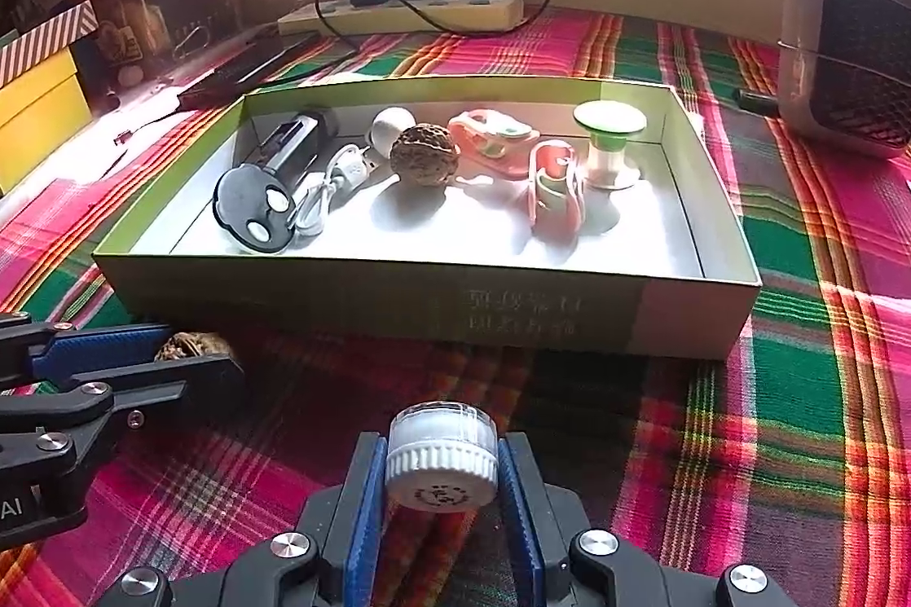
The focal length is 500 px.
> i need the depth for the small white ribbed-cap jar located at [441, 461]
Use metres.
0.11 m
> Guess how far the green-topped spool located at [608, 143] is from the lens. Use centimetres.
21 cm
